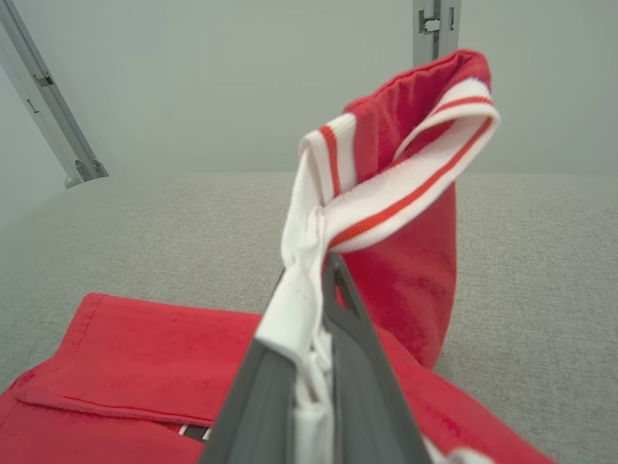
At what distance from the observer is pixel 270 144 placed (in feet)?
2.861

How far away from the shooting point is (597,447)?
0.172m

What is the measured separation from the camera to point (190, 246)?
14.40 inches

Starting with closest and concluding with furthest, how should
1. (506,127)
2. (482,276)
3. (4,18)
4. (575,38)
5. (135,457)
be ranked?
(135,457) → (482,276) → (575,38) → (506,127) → (4,18)

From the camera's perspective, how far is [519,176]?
401 millimetres

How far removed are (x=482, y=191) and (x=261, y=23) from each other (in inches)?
22.70

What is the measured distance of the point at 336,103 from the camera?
0.756m

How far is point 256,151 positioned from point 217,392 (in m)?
0.746

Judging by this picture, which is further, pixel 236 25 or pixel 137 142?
pixel 137 142

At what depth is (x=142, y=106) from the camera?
3.063 feet

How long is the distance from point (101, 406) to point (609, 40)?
0.800 m

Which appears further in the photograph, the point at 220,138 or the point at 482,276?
the point at 220,138

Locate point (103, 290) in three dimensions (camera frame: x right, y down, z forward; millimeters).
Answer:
(-199, 57, 332)

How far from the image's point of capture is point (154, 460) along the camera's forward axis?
7.86 inches

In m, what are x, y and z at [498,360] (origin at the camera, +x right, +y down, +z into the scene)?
(0.117, 0.080, 0.216)

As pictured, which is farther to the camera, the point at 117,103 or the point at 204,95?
the point at 117,103

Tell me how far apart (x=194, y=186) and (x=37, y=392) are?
32.0 cm

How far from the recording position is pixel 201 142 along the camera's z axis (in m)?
0.940

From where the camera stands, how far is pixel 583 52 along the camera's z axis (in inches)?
21.99

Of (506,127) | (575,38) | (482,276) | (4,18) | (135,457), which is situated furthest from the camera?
(4,18)

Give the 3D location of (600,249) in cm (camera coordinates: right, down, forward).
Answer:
(23.3, 1.4, 27.9)

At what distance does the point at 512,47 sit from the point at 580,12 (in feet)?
0.330

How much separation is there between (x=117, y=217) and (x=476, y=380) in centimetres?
44.1
